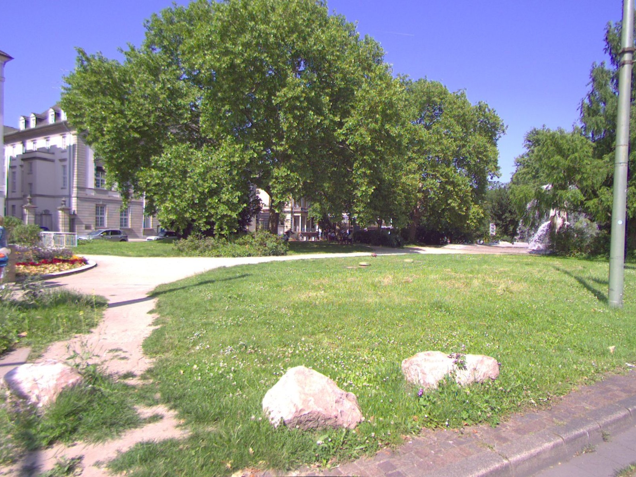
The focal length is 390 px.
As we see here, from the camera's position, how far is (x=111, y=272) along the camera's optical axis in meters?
11.9

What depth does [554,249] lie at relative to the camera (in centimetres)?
2864

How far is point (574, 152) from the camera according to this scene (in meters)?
22.8

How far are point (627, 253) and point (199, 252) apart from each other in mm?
26303

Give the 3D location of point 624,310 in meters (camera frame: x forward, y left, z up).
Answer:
(6.96, -5.51, -1.25)

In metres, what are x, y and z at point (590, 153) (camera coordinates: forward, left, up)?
(27.54, -19.35, 5.80)

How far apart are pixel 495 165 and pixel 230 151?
118 ft

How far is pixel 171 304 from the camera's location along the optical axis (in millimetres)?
6706

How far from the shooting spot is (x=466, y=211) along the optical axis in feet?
145

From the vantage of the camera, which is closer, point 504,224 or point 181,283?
point 181,283

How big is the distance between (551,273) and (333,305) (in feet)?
25.1

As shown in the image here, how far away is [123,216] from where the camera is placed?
54.5 metres

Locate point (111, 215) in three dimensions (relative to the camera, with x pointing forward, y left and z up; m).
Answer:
(52.51, 27.50, 2.93)

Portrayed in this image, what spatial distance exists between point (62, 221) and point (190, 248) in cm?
3512

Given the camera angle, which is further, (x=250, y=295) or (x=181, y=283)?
(x=181, y=283)

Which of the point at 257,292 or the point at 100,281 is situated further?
the point at 100,281

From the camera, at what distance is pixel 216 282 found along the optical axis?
9162mm

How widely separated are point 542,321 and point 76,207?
54.5m

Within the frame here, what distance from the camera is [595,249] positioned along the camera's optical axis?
25960mm

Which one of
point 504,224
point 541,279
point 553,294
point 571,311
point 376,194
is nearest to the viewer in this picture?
point 571,311

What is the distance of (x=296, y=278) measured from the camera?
8455 millimetres

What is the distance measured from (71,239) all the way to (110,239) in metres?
2.81

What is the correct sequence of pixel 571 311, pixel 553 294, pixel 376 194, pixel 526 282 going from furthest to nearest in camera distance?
pixel 376 194 > pixel 526 282 > pixel 553 294 > pixel 571 311
